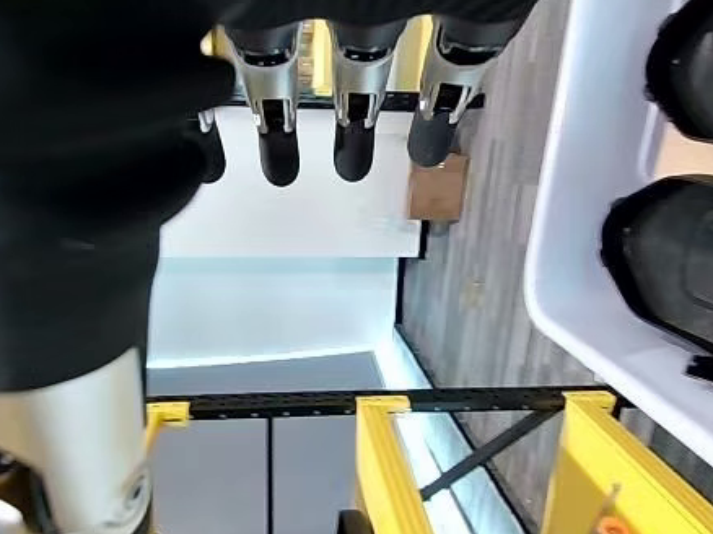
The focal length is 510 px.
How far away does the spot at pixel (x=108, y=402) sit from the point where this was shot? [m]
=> The spot at pixel (x=108, y=402) sits about 0.067 metres away.
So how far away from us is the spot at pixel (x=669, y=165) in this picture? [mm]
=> That's 415 millimetres.
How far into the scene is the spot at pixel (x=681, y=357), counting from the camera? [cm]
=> Depth: 39.3 centimetres.
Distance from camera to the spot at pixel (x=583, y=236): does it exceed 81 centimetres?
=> no
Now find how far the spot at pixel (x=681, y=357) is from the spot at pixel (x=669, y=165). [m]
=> It's about 0.147 metres.
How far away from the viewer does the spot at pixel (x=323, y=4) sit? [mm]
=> I'd estimate 75 millimetres.
